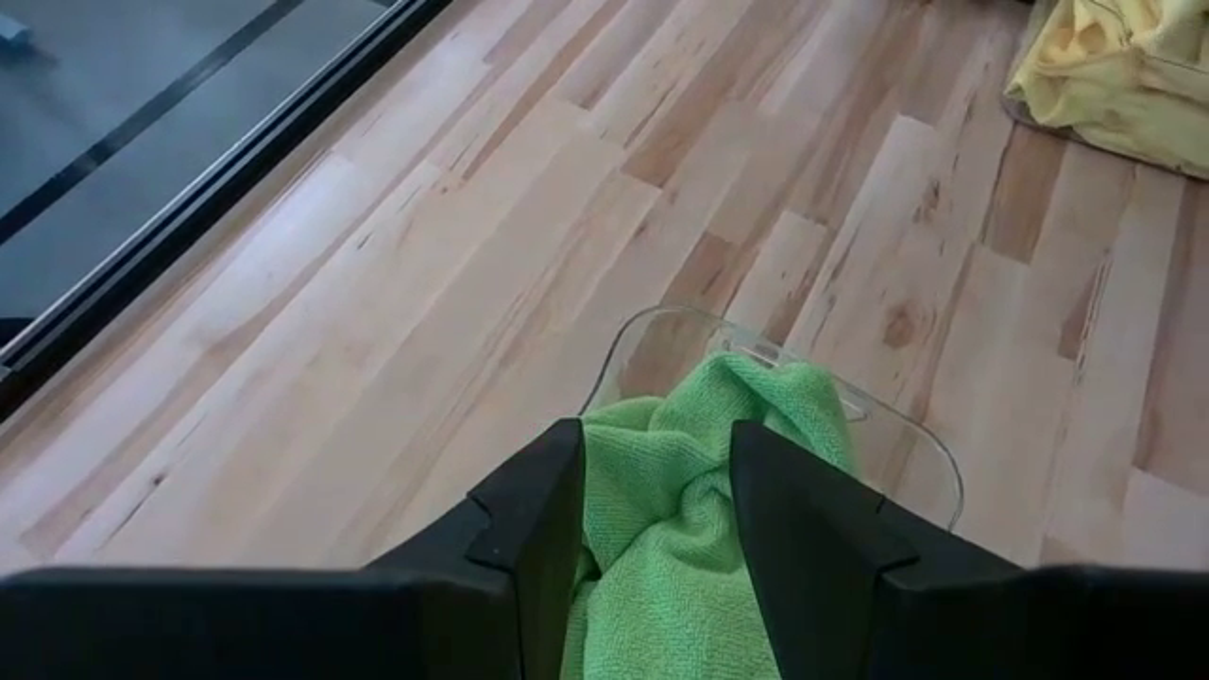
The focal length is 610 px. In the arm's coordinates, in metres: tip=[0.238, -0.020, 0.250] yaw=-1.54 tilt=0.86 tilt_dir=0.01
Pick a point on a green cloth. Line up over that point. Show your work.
Green cloth: at (665, 622)
Spot straight below the gripper: (628, 586)
Gap right in the image ≈ 0.015 m
Gap up in the image ≈ -0.014 m
Image right, in the arm's axes = (cos(yaw), sin(yaw)) = (cos(-1.54), sin(-1.54)) = (0.031, -1.000)
Image up, in the arm's axes = (-sin(yaw), cos(yaw)) = (1.000, 0.031)
Move = gap right × image right + gap up × image up = 0.015 × (0.031, -1.000) + (-0.014) × (1.000, 0.031) = (-0.014, -0.015) m
Goal = tip + move = (0.238, -0.020) + (-0.014, -0.015) = (0.224, -0.035) m
Length of the move = √((-0.014)² + (-0.015)²) = 0.021 m
Lined up to begin with (within 0.02 m)? 0.021 ≥ 0.02, so no
